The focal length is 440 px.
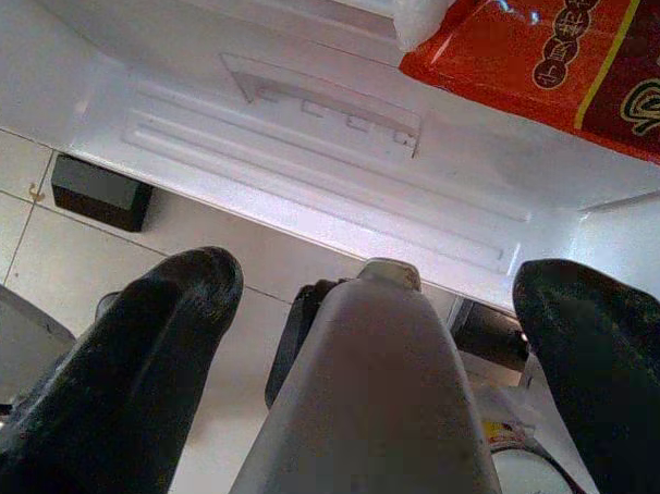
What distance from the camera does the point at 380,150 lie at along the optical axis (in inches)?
14.16

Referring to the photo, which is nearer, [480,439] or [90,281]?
[480,439]

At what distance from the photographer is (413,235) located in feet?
1.30

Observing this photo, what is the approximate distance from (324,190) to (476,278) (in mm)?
160

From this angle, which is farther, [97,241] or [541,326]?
[97,241]

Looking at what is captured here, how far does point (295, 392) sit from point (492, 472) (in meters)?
0.04

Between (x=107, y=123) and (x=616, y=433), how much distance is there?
1.518 ft

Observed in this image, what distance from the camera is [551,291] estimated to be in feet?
0.29

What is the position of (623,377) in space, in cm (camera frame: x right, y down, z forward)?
(4.6, 2.0, 6.8)

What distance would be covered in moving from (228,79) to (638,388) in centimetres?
35.2

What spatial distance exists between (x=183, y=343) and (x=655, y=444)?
0.244 ft

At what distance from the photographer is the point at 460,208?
0.39m

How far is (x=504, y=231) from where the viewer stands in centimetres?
38.1

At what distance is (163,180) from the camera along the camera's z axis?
42.4 cm

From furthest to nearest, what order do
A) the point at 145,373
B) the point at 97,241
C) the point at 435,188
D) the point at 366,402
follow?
the point at 97,241, the point at 435,188, the point at 366,402, the point at 145,373

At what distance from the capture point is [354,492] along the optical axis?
2.75 inches

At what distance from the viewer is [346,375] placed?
0.09 metres

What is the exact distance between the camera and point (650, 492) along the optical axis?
6.4cm

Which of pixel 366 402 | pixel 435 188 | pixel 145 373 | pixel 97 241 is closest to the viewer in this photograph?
pixel 145 373

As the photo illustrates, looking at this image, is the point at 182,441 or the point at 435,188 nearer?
the point at 182,441

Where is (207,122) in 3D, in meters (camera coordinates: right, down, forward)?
(-0.109, -0.112, 0.389)

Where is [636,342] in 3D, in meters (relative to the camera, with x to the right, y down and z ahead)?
(0.047, 0.015, 0.066)

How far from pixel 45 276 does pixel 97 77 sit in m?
0.39
